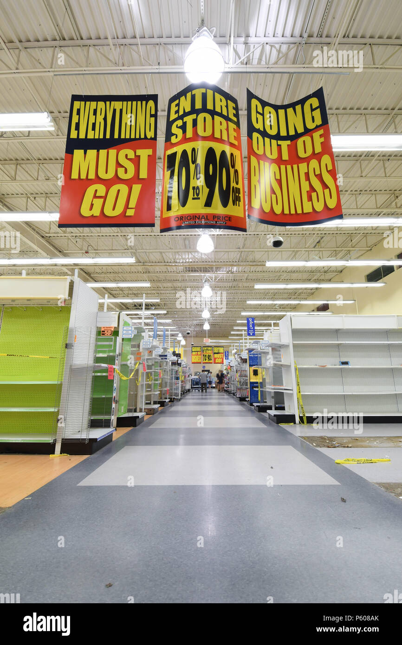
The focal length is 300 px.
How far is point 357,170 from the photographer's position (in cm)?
912

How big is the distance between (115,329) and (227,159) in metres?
4.51

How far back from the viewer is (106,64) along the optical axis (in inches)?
239

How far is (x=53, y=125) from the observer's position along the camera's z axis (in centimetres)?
500

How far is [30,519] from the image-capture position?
2.49 metres

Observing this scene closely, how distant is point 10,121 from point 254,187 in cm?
412

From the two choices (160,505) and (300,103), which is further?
(300,103)

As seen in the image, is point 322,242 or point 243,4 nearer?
point 243,4

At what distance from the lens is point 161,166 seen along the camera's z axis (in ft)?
28.9

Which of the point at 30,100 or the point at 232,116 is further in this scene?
the point at 30,100

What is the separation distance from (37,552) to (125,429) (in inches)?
201

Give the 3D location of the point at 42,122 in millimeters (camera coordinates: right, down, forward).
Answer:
(-2513, -3159, 4805)

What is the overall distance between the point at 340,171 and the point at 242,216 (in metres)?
8.06

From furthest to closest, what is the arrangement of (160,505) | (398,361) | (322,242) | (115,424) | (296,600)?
(322,242)
(398,361)
(115,424)
(160,505)
(296,600)

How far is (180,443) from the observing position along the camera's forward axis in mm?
5410

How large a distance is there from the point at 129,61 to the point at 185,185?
190 inches

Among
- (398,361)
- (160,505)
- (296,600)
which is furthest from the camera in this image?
(398,361)

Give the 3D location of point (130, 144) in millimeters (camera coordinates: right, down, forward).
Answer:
(-817, -2053, 3506)

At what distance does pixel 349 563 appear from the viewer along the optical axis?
1.87m

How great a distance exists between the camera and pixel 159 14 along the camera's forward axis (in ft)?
17.1

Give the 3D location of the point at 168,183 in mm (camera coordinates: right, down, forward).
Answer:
(-343, -1478, 3230)

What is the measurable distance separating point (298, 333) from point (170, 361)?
25.6 ft

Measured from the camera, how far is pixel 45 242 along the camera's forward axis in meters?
12.3
